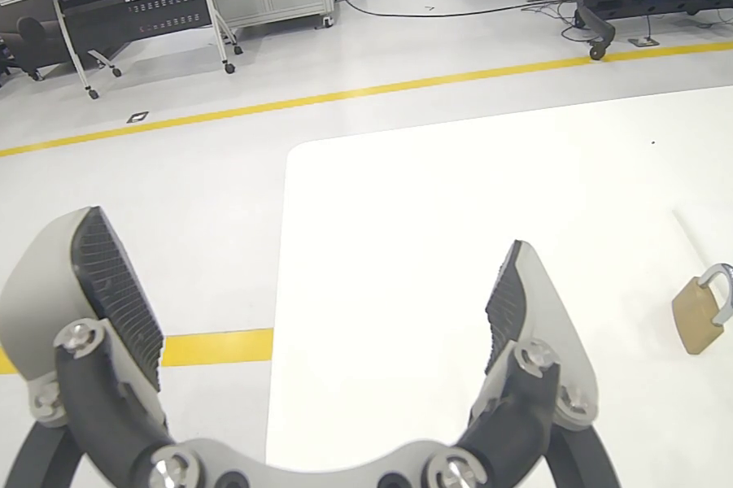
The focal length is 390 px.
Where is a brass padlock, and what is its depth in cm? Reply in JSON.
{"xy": [700, 320], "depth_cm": 24.9}
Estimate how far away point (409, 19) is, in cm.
277.8
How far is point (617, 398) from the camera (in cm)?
24.7
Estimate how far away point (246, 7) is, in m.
2.981
